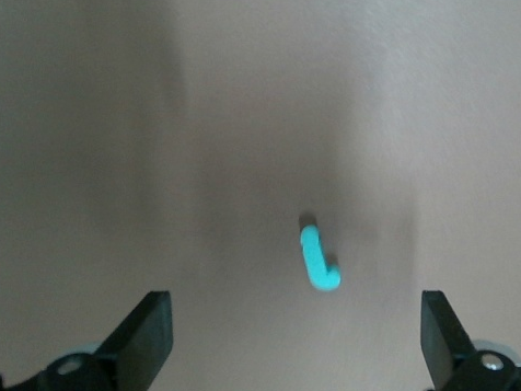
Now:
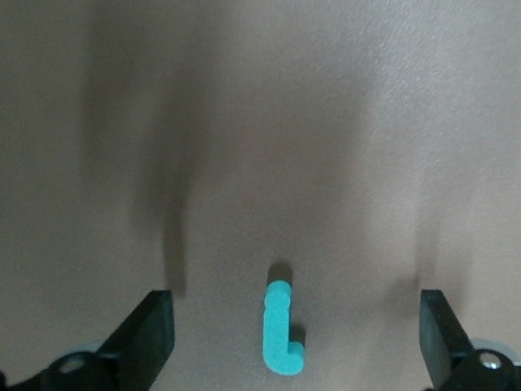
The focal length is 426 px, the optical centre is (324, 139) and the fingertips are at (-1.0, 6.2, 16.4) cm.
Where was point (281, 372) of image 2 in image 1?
[325, 288]
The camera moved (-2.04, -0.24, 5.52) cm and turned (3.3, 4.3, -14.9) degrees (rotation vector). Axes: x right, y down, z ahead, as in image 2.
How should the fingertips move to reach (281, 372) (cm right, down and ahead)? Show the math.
In image 1: (325, 288)
Lens distortion: small
Without the rotation = (325, 288) rotated by (-3.3, -4.3, 14.9) degrees = (250, 308)
Parallax in y = 308 - 372 = -64 px
Pixels from centre = 308 - 139 = 169 px
Depth = (focal length × move down - pixels from centre × move ahead) / parallax = (426 × (-0.24) - 169 × 5.52) / (-64) = (-102.24 - 932.88) / (-64) = -1035.12 / (-64) = 16.2 cm
Right of the camera = (x - centre x) × depth / focal length = (281 - 324) × 16.2 / 426 = -1.6 cm
Down from the camera = (y - centre y) × depth / focal length = (372 - 139) × 16.2 / 426 = 8.9 cm
Offset = (right, down, depth) - fingertips = (-1.6, 8.9, 16.2) - (-1.0, 6.2, 16.4) = (-0.6, 2.7, -0.2) cm
Would closing now pinch that exact spot? no
